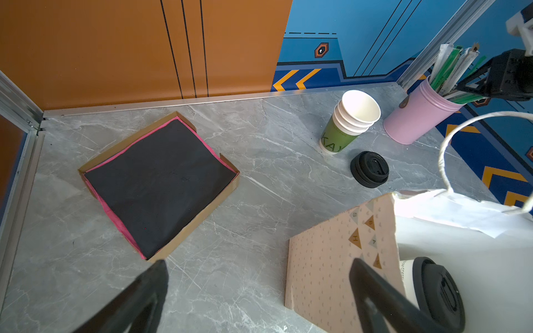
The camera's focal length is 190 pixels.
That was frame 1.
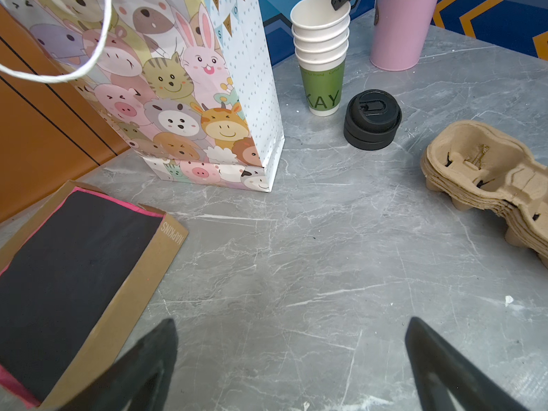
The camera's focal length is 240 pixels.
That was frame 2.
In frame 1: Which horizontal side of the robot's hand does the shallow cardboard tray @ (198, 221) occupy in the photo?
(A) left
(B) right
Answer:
(A)
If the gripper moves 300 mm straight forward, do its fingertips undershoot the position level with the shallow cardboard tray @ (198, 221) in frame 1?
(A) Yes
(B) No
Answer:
(B)
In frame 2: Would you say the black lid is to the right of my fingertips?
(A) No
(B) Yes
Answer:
(B)
